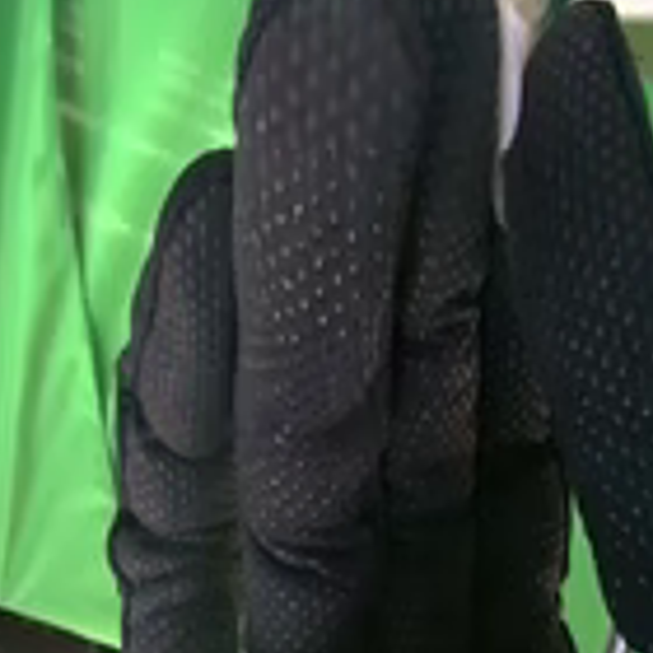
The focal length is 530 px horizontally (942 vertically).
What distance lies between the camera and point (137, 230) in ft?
3.779

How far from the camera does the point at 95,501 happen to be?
126.7 centimetres

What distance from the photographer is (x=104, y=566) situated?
130.3 cm

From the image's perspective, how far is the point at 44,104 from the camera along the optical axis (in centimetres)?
110.1

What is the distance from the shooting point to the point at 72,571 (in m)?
1.308

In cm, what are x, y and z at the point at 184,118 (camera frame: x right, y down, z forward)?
(-29.4, -24.1, 111.9)

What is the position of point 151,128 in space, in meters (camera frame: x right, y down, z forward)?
(-0.361, -0.229, 1.117)

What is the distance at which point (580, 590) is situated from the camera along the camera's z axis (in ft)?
4.319

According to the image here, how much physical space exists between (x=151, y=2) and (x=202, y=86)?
130 mm

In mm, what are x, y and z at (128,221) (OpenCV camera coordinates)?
(-421, -124, 1147)

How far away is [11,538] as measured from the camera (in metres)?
1.288

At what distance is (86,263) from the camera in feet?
3.812

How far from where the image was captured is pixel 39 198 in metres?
1.128
